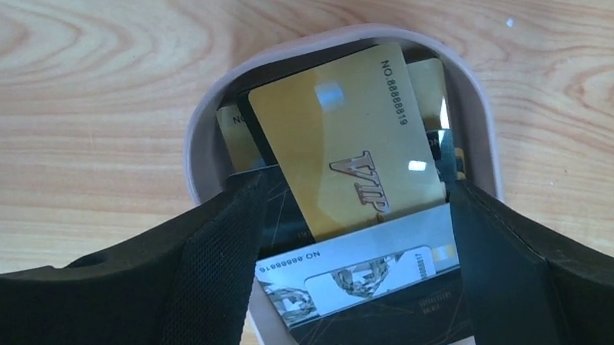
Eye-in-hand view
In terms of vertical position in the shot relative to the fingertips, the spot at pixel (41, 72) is further up.
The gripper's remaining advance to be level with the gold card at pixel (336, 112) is 0.9 in.
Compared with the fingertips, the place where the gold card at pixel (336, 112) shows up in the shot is higher.
